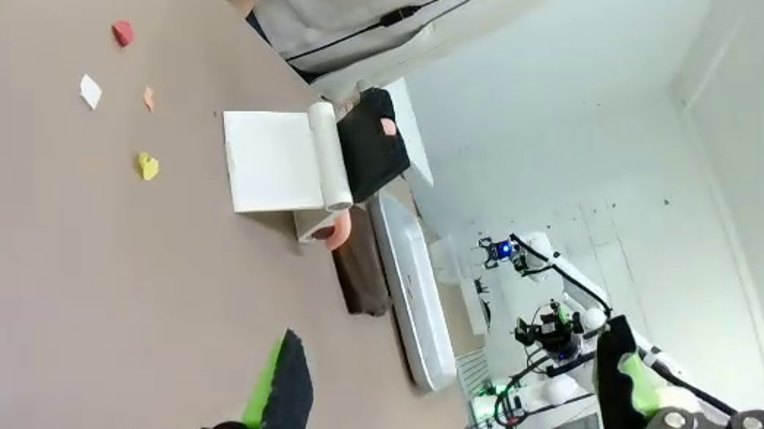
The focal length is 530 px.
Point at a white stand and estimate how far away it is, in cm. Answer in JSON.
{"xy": [284, 154], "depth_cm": 48.7}
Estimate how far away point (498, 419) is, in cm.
202.7
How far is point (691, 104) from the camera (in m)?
3.667
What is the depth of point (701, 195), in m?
3.607
